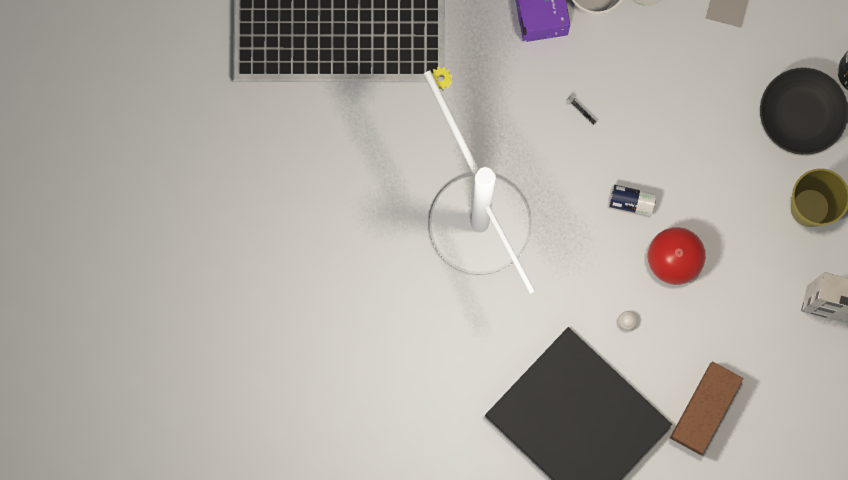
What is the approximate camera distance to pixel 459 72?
3.710 meters

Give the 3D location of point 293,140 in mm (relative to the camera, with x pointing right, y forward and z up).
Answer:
(-186, 3699, 142)

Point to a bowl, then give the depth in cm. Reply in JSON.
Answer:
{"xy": [804, 111], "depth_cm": 369.6}

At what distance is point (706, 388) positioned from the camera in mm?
3609

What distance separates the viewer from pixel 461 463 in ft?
11.939

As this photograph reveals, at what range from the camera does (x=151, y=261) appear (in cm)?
367.9

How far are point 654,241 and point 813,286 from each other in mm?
228

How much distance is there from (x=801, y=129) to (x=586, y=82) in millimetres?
312

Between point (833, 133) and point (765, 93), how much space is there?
112mm

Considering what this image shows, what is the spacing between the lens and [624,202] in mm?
3653

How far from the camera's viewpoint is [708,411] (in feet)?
11.827

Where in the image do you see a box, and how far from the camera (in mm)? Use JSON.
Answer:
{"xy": [577, 415], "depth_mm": 3621}

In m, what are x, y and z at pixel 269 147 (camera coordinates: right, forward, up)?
(-0.220, 3.698, 0.132)

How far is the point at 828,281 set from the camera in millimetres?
3498

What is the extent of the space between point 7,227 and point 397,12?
0.633 meters

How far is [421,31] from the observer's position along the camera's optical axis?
12.143 ft
